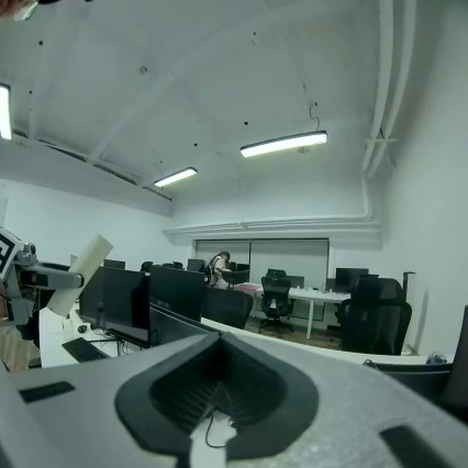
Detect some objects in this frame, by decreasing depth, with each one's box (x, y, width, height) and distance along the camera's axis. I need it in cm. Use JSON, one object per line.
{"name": "black computer monitor", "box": [187, 259, 18, 13], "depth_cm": 455.3}
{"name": "black office chair", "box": [258, 277, 35, 57], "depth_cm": 274.4}
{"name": "black computer monitor", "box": [266, 268, 21, 11], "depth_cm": 271.0}
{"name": "white desk", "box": [235, 283, 114, 55], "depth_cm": 254.3}
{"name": "black computer monitor", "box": [334, 268, 35, 24], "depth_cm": 252.3}
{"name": "fluorescent ceiling light", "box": [241, 131, 86, 26], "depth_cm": 179.0}
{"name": "black office chair", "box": [202, 289, 52, 39], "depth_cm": 149.8}
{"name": "black computer monitor", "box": [149, 266, 56, 55], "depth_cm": 101.0}
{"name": "black computer monitor", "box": [79, 267, 28, 60], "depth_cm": 85.0}
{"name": "black computer monitor", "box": [103, 267, 48, 79], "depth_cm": 75.4}
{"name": "black keyboard", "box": [63, 338, 47, 25], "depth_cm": 67.2}

